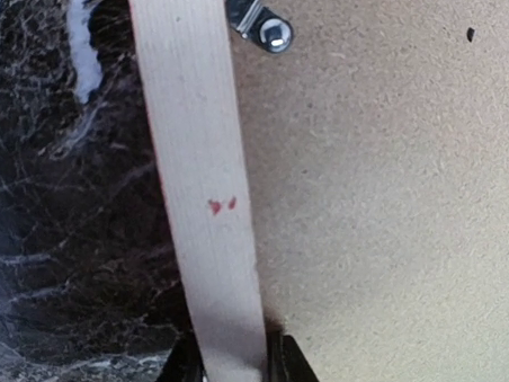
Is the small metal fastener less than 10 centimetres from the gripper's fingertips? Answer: Yes
